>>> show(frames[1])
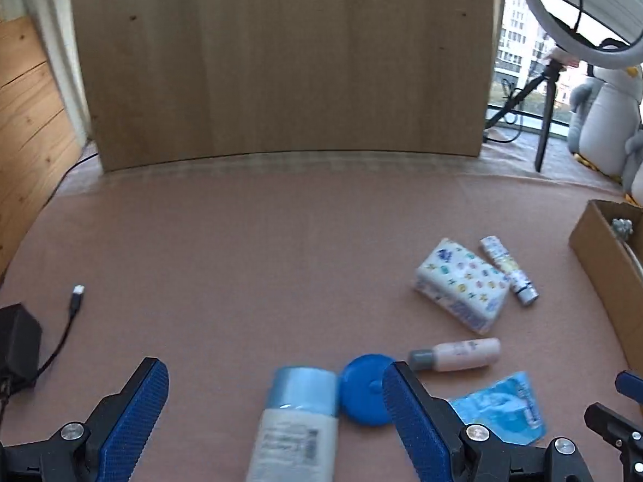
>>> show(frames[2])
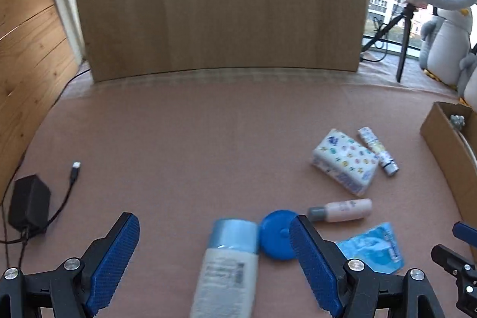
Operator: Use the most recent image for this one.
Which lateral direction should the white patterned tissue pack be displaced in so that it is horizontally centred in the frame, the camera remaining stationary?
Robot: left
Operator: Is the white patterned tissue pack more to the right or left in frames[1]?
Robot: right
